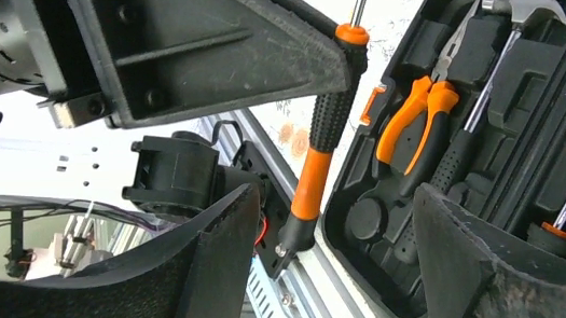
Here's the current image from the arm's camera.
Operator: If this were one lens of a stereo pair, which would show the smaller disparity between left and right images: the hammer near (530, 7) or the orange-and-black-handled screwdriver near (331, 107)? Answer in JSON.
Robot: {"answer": "the hammer"}
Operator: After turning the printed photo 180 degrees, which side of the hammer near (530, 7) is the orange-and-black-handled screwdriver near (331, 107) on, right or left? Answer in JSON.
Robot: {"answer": "right"}
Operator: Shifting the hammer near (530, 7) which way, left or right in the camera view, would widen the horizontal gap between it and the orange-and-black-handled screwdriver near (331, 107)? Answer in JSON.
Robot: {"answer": "right"}
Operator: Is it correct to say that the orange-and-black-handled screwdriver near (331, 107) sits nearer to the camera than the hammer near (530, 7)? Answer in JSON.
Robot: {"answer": "yes"}
